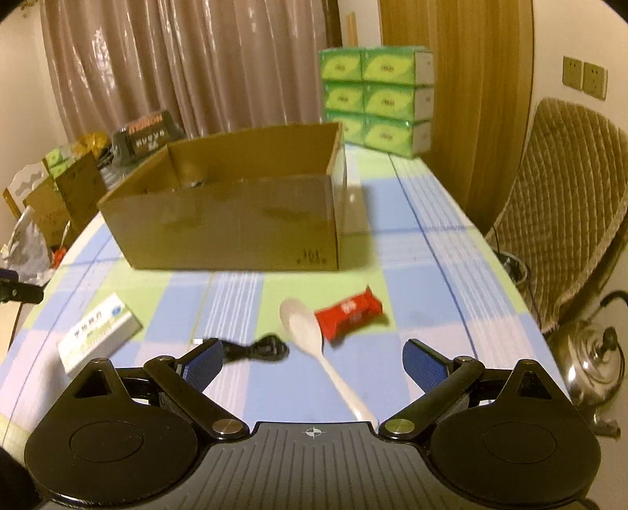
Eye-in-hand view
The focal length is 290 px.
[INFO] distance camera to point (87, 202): 105.0 cm
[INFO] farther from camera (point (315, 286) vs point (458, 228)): point (458, 228)
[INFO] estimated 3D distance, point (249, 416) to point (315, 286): 16.5 cm
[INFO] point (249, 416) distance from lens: 22.6 cm
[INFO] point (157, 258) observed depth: 37.6 cm
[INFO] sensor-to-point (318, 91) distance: 131.0 cm
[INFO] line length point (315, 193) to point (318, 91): 133.7 cm
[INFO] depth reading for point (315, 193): 28.0 cm
